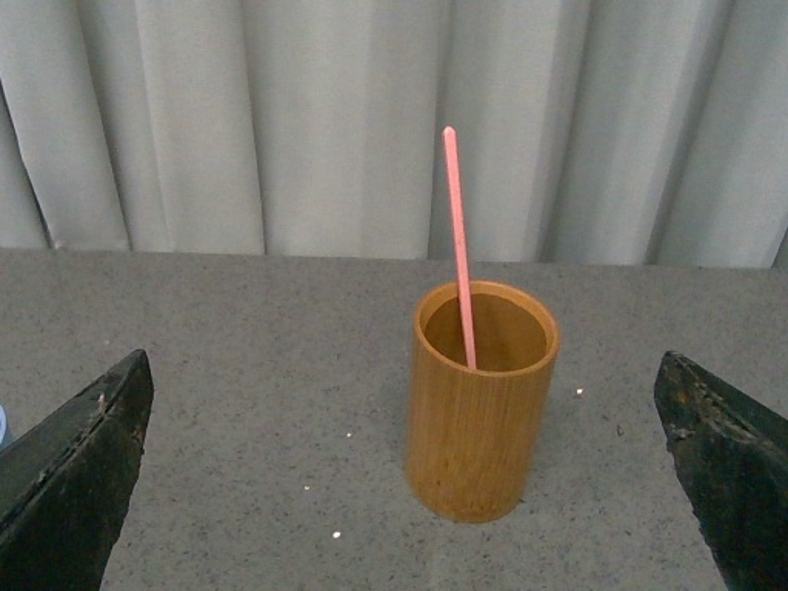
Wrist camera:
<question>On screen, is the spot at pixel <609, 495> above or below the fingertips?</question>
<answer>In the frame, the spot at pixel <609, 495> is below the fingertips.</answer>
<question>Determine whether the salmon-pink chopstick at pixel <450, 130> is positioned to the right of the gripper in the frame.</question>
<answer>yes</answer>
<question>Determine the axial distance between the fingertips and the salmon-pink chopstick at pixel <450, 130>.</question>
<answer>It's 265 millimetres.</answer>
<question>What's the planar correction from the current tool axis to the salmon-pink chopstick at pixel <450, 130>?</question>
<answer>You'd move 54 millimetres to the right and 60 millimetres down.</answer>
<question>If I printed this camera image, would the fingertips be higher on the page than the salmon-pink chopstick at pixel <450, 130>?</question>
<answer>No.</answer>
